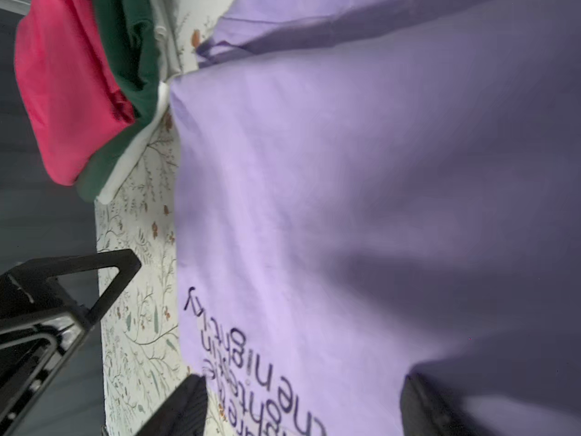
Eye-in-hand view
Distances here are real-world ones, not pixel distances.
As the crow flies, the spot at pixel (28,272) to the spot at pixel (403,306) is 239 mm.
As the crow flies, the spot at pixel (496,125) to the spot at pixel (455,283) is 40 mm.
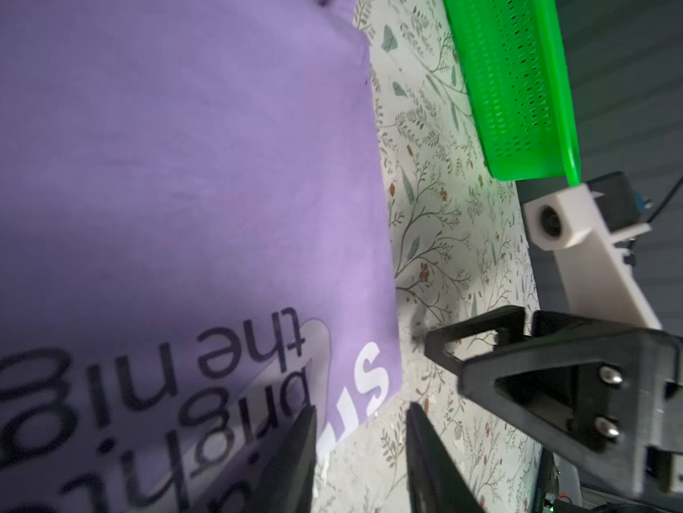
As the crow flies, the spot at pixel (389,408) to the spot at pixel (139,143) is 173 mm.
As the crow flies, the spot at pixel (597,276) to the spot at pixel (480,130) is 280 mm.
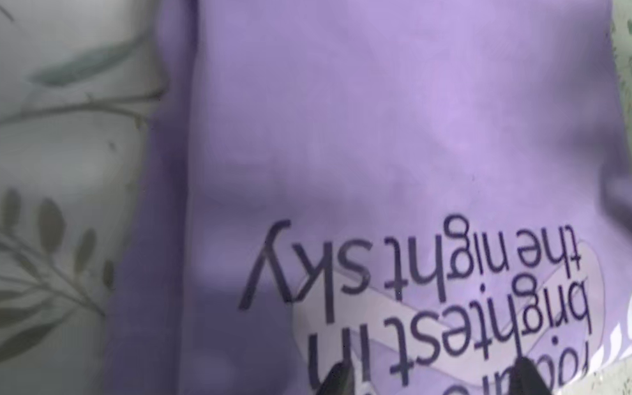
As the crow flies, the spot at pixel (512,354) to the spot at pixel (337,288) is 69 mm.
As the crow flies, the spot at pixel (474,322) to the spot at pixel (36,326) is 112 mm.
